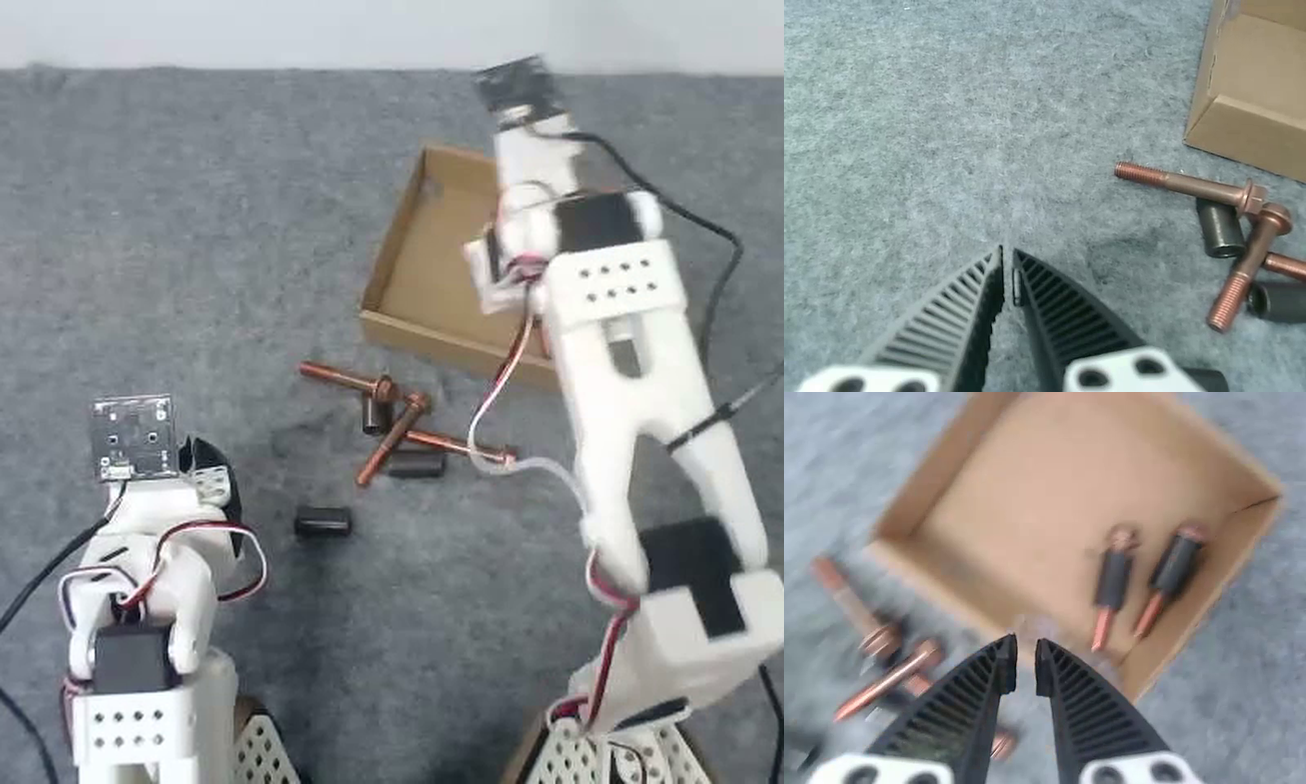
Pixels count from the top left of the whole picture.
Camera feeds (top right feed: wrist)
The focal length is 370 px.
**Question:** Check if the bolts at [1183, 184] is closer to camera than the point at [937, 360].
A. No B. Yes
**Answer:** A

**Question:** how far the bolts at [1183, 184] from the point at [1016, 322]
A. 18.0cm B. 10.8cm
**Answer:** B

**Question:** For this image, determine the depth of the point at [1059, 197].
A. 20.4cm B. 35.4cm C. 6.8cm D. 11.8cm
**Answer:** A

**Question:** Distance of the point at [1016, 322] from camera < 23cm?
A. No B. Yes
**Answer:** B

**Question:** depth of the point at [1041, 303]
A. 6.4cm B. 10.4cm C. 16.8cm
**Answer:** B

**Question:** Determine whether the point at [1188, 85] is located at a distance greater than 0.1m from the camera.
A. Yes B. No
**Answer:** A

